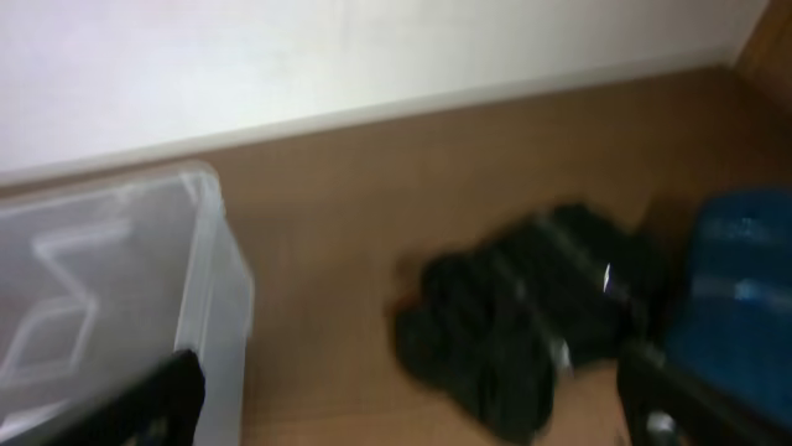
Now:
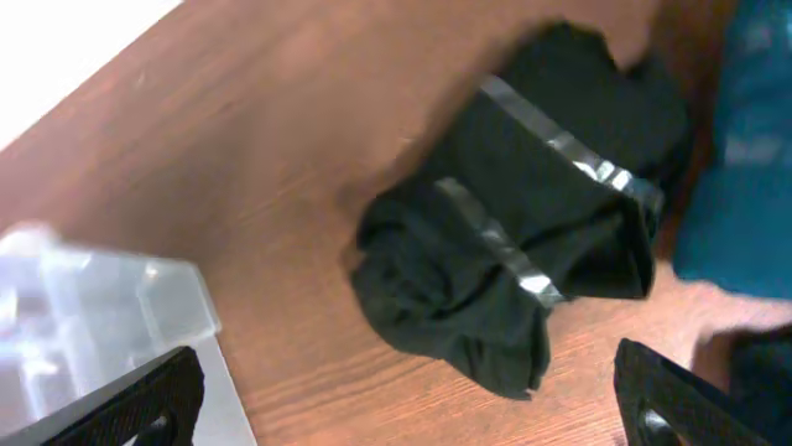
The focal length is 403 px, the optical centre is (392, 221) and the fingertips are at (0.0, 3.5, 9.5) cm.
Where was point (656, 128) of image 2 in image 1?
[647, 265]
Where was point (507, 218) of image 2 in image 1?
[537, 293]
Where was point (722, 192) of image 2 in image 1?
[691, 311]
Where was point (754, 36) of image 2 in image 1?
[709, 231]
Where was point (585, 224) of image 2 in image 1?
[592, 317]
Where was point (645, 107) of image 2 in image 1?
[641, 250]
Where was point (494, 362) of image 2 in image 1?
[506, 402]
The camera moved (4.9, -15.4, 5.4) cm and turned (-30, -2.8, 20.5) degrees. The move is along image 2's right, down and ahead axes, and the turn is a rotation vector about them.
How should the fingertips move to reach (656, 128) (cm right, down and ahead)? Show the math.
Match in image 1: (647, 265)
Lens distortion: small
Without the rotation = (647, 265) rotated by (30, 2.8, -20.5) degrees = (676, -76)
Disparity in y = -76 − 128 = -204 px
Pixels from centre = -76 − 221 = -297 px
Depth = (focal length × move down − pixels from centre × move ahead) ÷ disparity = (403 × (-15.4) − (-297) × 5.4) ÷ (-204) = (-6206.2 − (-1603.8)) ÷ (-204) = -4602.4 ÷ (-204) = 22.6 cm
Right of the camera ≈ 15.0 cm
Down from the camera ≈ -5.3 cm
Offset = (right, down, depth) − fingertips = (15.0, -5.3, 22.6) − (0.0, 3.5, 9.5) = (15.0, -8.8, 13.1) cm
Would the fingertips close on that exact spot? no
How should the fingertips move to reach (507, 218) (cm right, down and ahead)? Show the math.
Match in image 1: (537, 293)
Lens distortion: small
Without the rotation = (537, 293) rotated by (30, 2.8, -20.5) degrees = (550, 12)
Disparity in y = 12 − 218 = -206 px
Pixels from centre = 12 − 221 = -209 px
Depth = (focal length × move down − pixels from centre × move ahead) ÷ disparity = (403 × (-15.4) − (-209) × 5.4) ÷ (-206) = (-6206.2 − (-1128.6)) ÷ (-206) = -5077.6 ÷ (-206) = 24.6 cm
Right of the camera = (x − centre x) × depth ÷ focal length = (507 − 392) × 24.6 ÷ 403 = 7.0 cm
Down from the camera = (y − centre y) × depth ÷ focal length = (218 − 221) × 24.6 ÷ 403 = -0.2 cm
Offset = (right, down, depth) − fingertips = (7.0, -0.2, 24.6) − (0.0, 3.5, 9.5) = (7.0, -3.7, 15.1) cm
Would the fingertips close on that exact spot? no
